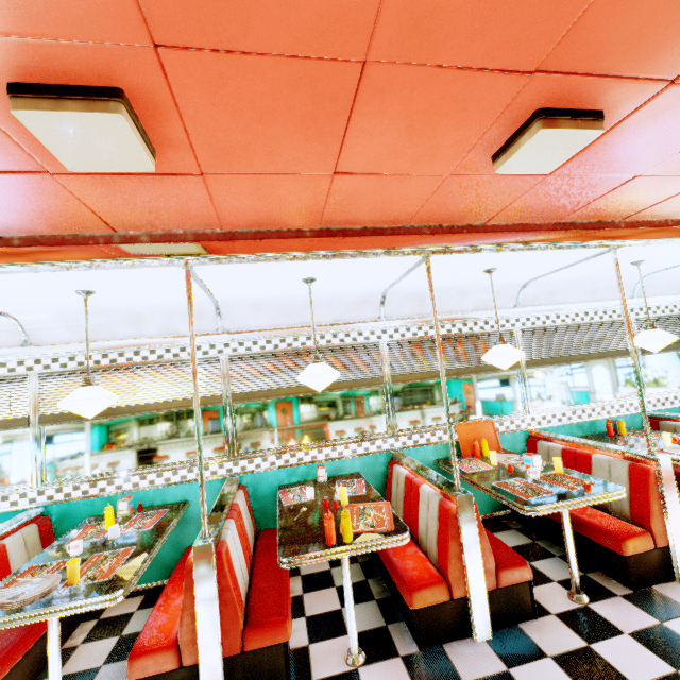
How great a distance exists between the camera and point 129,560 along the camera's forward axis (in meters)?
2.61

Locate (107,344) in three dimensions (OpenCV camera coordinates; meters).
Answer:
(-2.58, 0.05, 3.78)

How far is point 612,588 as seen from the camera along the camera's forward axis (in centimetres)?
304

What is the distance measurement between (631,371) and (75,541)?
7.14 m

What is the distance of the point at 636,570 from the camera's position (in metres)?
3.00

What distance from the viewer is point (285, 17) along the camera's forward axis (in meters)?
1.00

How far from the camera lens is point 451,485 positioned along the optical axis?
2975mm

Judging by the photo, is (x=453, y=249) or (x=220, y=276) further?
(x=220, y=276)

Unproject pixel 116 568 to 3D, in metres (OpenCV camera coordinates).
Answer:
(-1.65, 1.69, 2.50)

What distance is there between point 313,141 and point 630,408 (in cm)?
596

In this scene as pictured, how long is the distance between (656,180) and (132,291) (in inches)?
165

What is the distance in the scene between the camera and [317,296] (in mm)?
4066

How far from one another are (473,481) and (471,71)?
3458 mm

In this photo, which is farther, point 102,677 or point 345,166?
point 102,677

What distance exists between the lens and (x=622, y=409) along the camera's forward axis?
502 cm

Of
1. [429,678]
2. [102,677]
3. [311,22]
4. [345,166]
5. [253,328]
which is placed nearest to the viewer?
[311,22]

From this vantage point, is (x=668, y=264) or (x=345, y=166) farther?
(x=668, y=264)

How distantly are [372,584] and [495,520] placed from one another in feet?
6.61

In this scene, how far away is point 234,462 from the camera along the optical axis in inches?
157

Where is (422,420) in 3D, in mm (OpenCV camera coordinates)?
(1090, 1062, 4500)

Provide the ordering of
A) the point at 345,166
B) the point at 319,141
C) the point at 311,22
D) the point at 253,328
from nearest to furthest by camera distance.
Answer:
the point at 311,22 → the point at 319,141 → the point at 345,166 → the point at 253,328

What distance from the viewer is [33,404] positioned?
3.71m

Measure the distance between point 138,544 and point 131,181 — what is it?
286 cm
